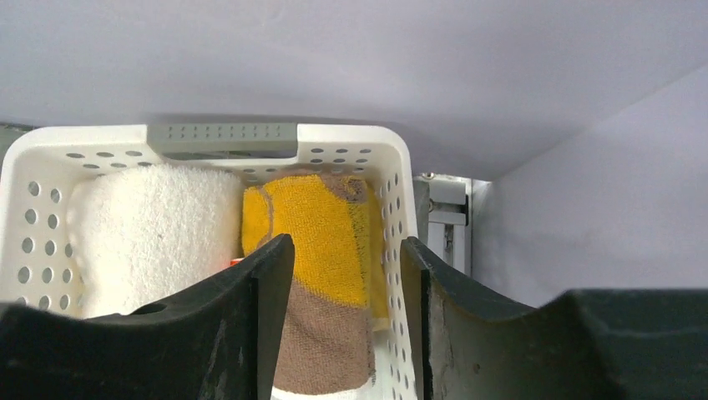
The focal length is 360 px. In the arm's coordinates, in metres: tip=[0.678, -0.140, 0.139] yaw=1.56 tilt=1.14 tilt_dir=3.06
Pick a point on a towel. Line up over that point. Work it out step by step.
Towel: at (311, 206)
Spot straight below the gripper: (333, 257)
Offset right in the image: about -0.014 m
Offset up in the image: about 0.029 m
Image right, in the arm's axes = (cos(yaw), sin(yaw)) = (cos(1.56), sin(1.56)) = (0.011, 1.000)
Image up, in the arm's axes = (-sin(yaw), cos(yaw)) = (-1.000, 0.011)
Move = offset right * image right + offset up * image up = -0.014 * (0.011, 1.000) + 0.029 * (-1.000, 0.011) = (-0.029, -0.014) m
New position = tip + move = (0.678, -0.140) + (-0.029, -0.014) = (0.649, -0.154) m
Length of the move = sqrt((-0.029)^2 + (-0.014)^2) = 0.032 m
Lined up to begin with (within 0.02 m)? 0.032 >= 0.02, so no
